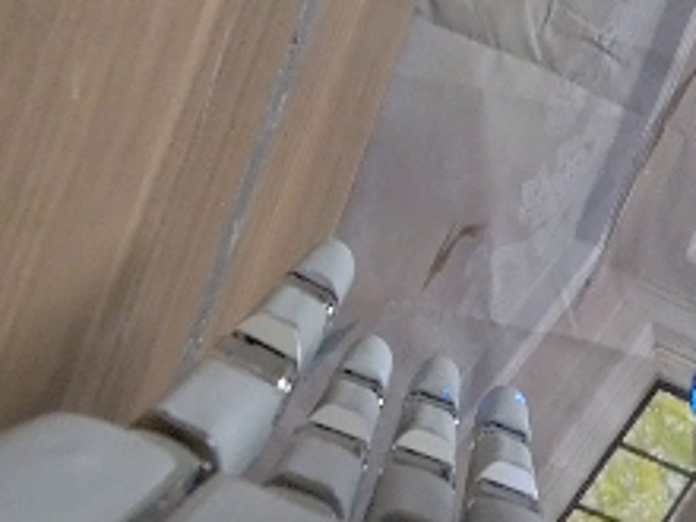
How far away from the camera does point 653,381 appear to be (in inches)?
19.82

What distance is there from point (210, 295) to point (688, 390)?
0.385 meters

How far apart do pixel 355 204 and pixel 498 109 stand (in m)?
0.125

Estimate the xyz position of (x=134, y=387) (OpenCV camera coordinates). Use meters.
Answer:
(-0.068, 0.040, 0.241)

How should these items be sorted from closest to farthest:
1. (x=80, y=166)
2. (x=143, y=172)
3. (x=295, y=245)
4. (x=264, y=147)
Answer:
(x=80, y=166)
(x=143, y=172)
(x=264, y=147)
(x=295, y=245)

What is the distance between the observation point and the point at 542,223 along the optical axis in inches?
20.36

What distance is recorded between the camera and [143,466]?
79mm

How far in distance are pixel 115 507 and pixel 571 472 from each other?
491 mm

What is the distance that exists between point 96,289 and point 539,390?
387 mm

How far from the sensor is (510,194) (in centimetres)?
52.2

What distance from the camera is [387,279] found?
0.525 m

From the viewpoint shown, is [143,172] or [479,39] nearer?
[143,172]

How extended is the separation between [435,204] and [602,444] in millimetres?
212

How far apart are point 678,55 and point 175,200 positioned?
1.426 ft

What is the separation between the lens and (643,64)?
1.700 ft

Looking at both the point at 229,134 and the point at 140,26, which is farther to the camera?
the point at 229,134

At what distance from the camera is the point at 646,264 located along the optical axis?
50.8 cm

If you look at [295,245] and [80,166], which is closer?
[80,166]

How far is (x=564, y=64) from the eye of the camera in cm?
52.8

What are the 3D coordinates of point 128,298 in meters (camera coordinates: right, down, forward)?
(-0.061, 0.011, 0.213)

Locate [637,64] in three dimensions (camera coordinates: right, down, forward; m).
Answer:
(0.218, -0.134, 0.519)

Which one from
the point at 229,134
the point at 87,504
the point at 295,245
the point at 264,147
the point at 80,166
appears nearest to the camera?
the point at 87,504

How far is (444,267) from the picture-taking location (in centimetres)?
52.1
